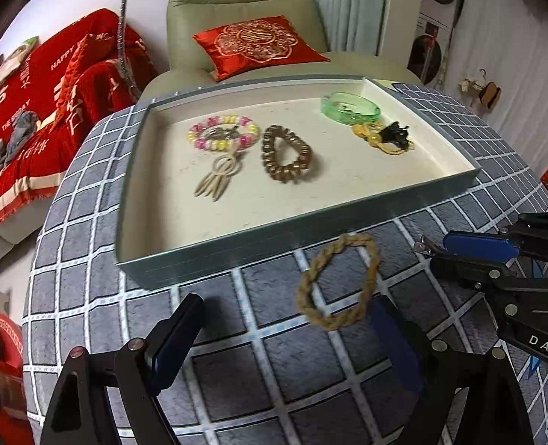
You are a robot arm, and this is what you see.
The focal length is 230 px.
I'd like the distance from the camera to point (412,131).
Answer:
223 mm
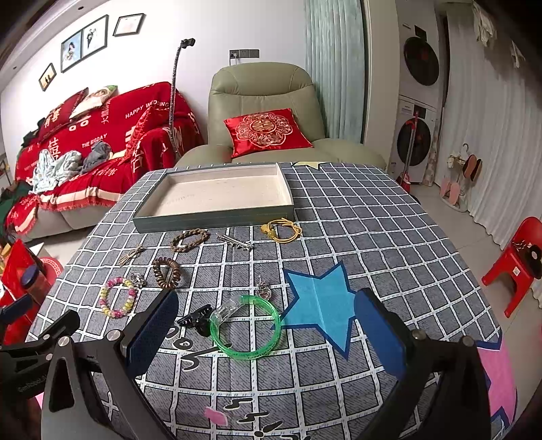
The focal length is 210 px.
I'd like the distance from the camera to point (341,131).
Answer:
1184 mm
